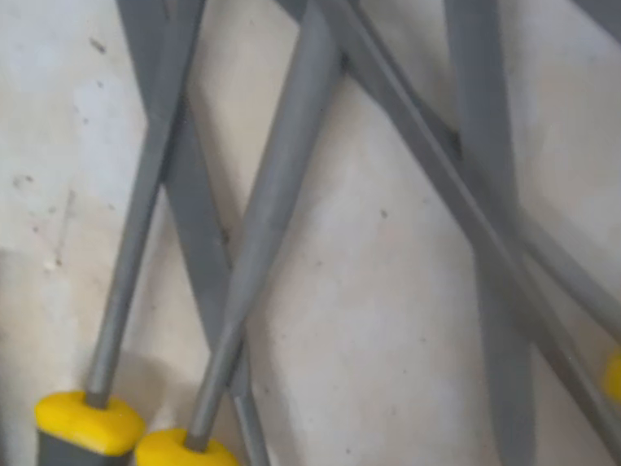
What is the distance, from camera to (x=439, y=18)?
0.089 m

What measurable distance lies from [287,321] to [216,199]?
22 millimetres

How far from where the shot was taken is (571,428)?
0.084 m

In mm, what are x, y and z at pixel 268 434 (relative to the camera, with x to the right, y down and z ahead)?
(-7, 33, 91)

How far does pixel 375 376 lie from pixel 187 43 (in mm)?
57

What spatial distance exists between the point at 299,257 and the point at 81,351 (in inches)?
1.65

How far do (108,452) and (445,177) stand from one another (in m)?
0.068

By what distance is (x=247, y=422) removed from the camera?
89 mm

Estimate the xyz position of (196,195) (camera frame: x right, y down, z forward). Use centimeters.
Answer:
(-1.9, -0.5, 9.3)

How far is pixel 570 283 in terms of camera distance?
0.279ft

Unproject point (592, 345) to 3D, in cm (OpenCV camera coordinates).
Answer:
(4.5, 1.7, 8.4)

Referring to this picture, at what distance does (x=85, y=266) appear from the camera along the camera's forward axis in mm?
96

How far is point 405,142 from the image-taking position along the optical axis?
87mm

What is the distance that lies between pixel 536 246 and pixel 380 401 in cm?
3.4

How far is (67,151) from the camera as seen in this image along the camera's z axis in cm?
9.7

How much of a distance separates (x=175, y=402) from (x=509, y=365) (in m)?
0.057

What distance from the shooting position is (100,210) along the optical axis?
96 millimetres

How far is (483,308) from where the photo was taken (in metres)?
0.087
